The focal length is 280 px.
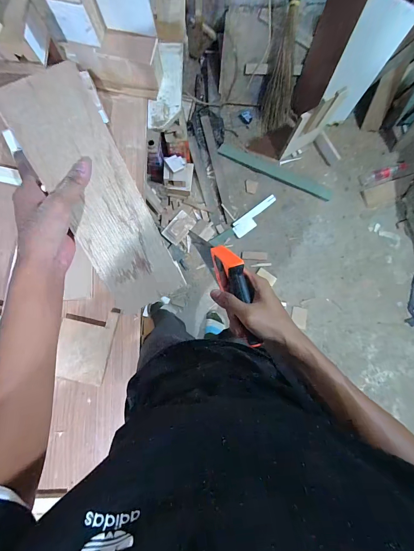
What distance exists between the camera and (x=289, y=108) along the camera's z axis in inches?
54.96

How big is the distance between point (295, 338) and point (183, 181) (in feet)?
3.792

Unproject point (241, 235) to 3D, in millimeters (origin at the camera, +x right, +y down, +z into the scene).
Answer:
(178, -203, 1436)

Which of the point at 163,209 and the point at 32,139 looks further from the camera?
the point at 163,209

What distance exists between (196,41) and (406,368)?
1.946 meters

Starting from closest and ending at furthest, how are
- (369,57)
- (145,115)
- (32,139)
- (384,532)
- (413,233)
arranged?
(384,532) → (32,139) → (145,115) → (369,57) → (413,233)

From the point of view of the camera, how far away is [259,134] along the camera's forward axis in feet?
4.850

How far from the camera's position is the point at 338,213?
144.4 centimetres

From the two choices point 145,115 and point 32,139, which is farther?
point 145,115

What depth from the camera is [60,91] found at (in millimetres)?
308

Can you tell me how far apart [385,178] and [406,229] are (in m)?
0.281

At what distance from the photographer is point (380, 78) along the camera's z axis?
1268 mm

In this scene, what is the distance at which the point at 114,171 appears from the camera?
0.338 meters

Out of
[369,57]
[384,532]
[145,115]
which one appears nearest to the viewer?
[384,532]

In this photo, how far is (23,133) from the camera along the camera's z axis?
31.1 centimetres

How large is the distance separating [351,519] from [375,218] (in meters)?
1.464

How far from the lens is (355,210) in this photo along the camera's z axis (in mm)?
1431

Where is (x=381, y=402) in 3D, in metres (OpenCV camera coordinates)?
(0.875, 0.641, 1.411)

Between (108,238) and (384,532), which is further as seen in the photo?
(108,238)

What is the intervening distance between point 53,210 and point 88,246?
63mm

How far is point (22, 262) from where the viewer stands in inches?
11.65

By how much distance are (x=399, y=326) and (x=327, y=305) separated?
36.0 centimetres

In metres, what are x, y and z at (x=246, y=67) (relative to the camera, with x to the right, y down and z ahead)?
(0.187, -0.991, 1.337)
